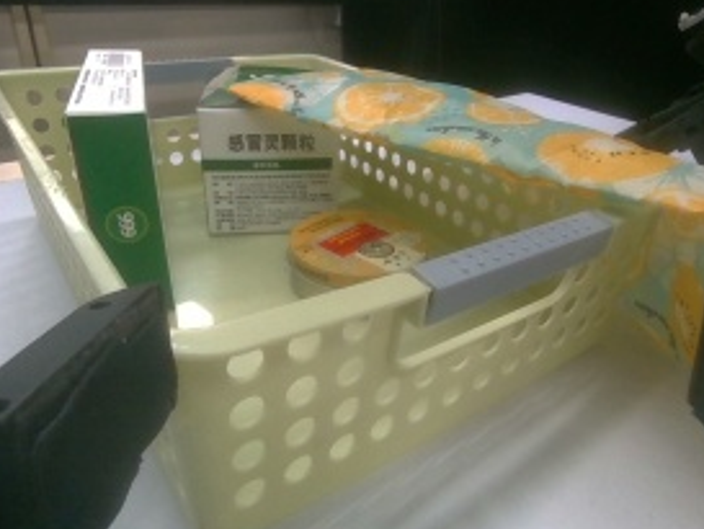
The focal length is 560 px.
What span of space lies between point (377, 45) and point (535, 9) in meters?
0.553

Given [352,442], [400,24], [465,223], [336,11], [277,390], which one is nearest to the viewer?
[277,390]

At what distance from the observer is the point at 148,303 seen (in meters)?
0.084

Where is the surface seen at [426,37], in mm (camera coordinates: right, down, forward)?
(183, -552, 1358)

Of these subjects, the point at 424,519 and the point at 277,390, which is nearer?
the point at 277,390

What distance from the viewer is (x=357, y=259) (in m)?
0.267

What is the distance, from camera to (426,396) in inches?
7.13

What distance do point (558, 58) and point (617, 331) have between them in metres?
0.940

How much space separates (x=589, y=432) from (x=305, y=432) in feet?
0.391

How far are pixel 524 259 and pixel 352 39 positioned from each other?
162.6 centimetres

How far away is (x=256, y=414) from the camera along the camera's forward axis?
13.9 cm

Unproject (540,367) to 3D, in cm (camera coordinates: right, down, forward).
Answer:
(7.7, 4.2, 22.5)

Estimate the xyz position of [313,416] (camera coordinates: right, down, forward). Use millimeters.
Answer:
(-10, 41, 152)

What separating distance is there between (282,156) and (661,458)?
0.229m

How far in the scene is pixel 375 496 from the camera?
0.182 m

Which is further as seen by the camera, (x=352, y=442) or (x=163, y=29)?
(x=163, y=29)

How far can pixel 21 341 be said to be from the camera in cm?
24.1

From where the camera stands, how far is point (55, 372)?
0.063m

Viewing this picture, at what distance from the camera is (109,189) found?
225 mm

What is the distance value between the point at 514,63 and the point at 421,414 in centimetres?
111.7

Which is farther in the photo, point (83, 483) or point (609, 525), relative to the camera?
point (609, 525)

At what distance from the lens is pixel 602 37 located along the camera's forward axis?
972mm

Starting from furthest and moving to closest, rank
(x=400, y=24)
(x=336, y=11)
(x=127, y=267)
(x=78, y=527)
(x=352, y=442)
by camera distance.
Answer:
(x=336, y=11) → (x=400, y=24) → (x=127, y=267) → (x=352, y=442) → (x=78, y=527)
